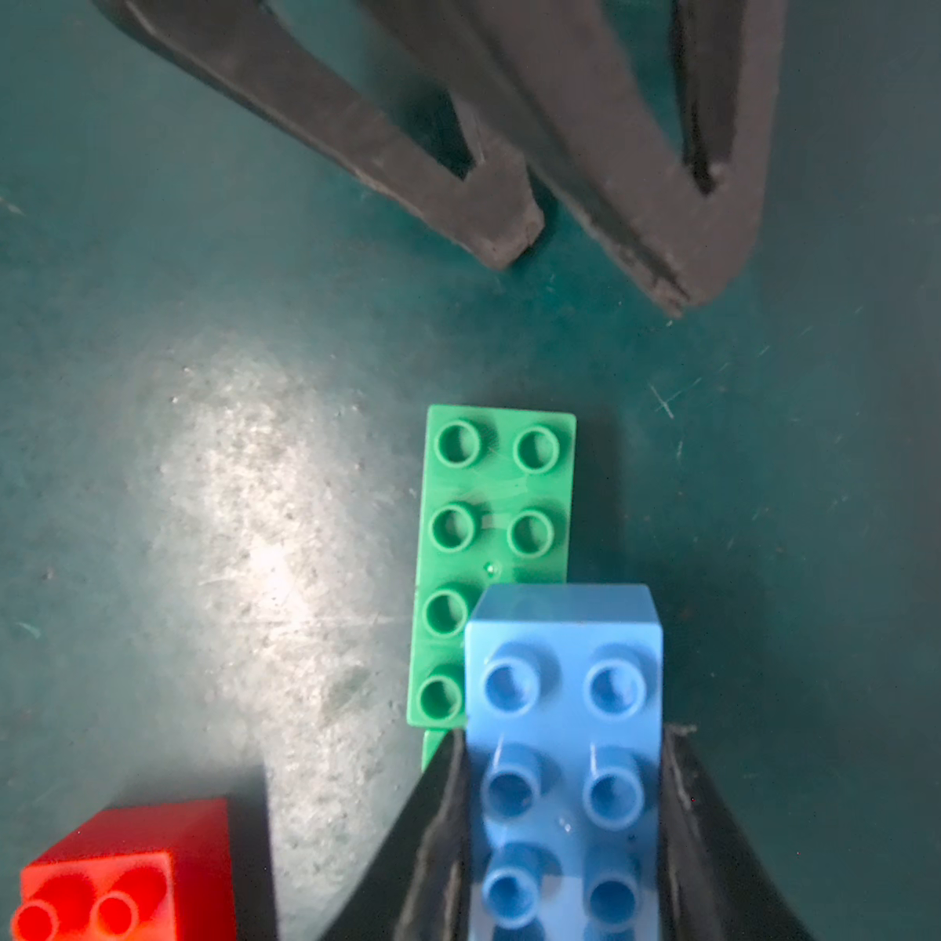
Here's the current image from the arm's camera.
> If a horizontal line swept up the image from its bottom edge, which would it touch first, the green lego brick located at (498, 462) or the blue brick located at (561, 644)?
the blue brick
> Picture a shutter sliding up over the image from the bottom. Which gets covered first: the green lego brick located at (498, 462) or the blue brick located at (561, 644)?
the blue brick
